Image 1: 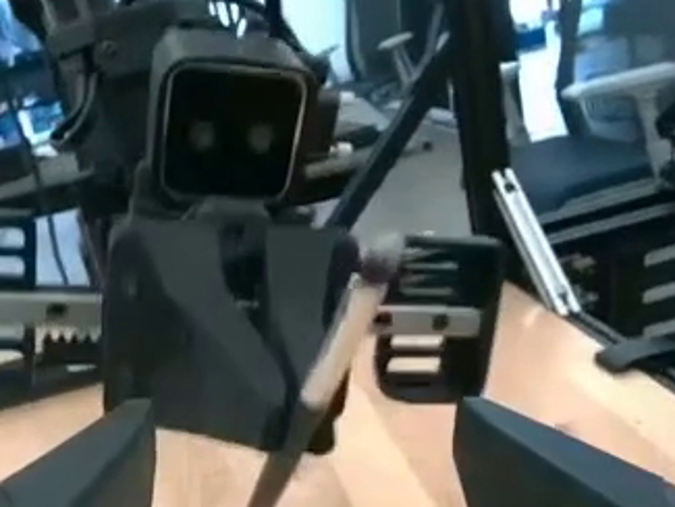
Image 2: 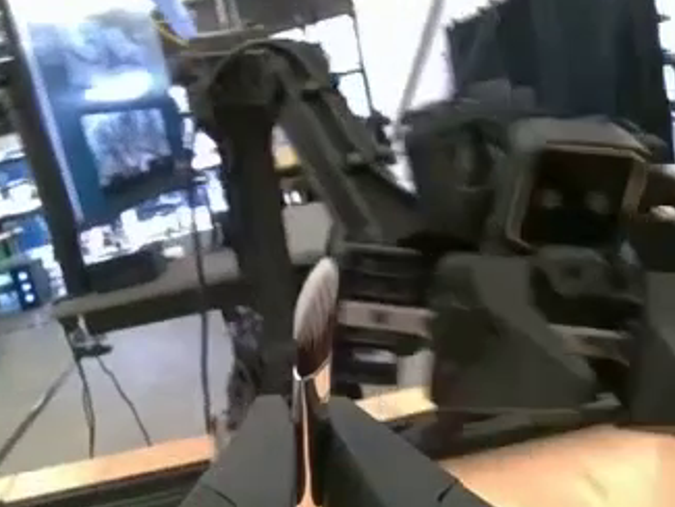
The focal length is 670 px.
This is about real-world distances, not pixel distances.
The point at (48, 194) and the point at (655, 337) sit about 937 mm from each other.
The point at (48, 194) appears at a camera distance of 996 mm.
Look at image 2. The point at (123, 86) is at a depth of 1225 mm.
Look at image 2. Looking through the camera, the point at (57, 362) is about 4033 mm away.
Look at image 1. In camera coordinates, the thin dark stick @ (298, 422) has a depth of 141 mm.
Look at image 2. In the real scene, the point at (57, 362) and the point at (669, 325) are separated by 4280 mm, point to point.
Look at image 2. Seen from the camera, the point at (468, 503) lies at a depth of 69 mm.
